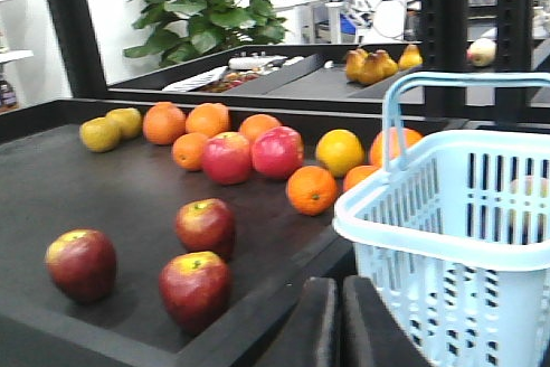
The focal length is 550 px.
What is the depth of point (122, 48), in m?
3.179
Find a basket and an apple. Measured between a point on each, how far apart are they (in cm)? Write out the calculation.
Basket: pixel (467, 225), depth ~ 70.9 cm
Apple: pixel (81, 259), depth ~ 63.6 cm
Difference in the image plane ~ 46.1 cm
Depth difference = 70.9 - 63.6 = 7.3 cm
Distance = sqrt(difference in the image plane**2 + depth difference**2) = sqrt(46.1**2 + 7.3**2) = 46.7 cm
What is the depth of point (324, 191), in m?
0.818
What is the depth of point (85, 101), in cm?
150.7
